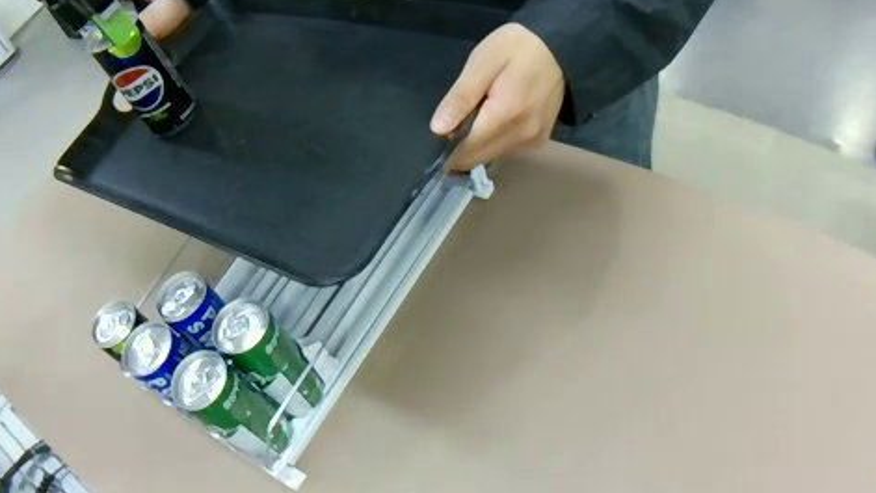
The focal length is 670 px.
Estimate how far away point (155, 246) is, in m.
0.815
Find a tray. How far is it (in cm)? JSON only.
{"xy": [305, 151], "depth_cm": 51.2}
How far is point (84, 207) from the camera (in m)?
0.903
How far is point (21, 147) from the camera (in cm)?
272.9
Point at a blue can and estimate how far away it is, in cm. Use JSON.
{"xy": [188, 304], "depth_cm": 55.4}
